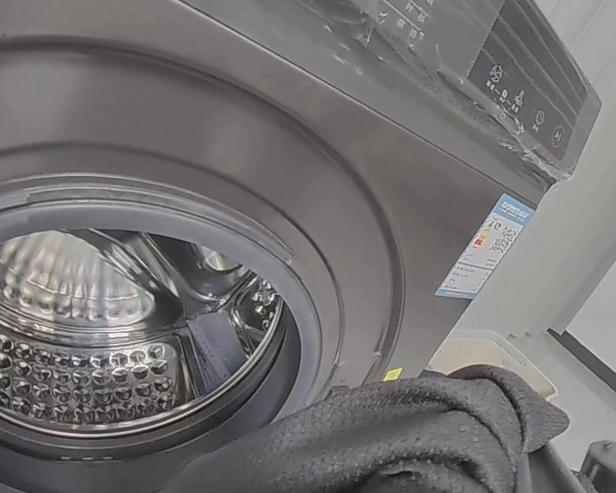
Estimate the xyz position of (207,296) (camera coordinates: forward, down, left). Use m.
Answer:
(0.673, 0.076, 0.157)

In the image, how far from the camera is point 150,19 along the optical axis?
0.548ft

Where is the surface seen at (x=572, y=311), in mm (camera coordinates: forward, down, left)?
(2039, 415, -1491)

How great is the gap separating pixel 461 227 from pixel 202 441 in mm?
337

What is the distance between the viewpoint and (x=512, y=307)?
170.0 centimetres

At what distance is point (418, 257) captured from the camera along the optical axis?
32.6cm

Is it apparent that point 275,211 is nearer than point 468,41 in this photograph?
No

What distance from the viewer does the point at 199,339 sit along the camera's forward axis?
609 mm

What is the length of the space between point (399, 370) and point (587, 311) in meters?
2.228

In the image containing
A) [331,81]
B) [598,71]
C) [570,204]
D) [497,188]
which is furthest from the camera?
[570,204]

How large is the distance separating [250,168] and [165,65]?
0.073 metres

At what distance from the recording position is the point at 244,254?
0.262 meters

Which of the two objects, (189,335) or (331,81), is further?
(189,335)

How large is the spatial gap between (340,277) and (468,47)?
18.7 cm

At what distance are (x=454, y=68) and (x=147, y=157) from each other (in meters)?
0.175

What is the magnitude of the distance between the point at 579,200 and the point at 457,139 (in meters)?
1.486

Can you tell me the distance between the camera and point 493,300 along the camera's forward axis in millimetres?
1579

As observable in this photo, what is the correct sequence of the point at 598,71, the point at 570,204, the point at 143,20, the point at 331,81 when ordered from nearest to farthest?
the point at 143,20
the point at 331,81
the point at 598,71
the point at 570,204

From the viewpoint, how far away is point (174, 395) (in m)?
0.595

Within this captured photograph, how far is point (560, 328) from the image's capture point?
2.093m

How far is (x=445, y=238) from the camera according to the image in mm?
323

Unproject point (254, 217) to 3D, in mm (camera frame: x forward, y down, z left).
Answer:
(261, -17, 32)

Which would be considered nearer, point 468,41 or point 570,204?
point 468,41
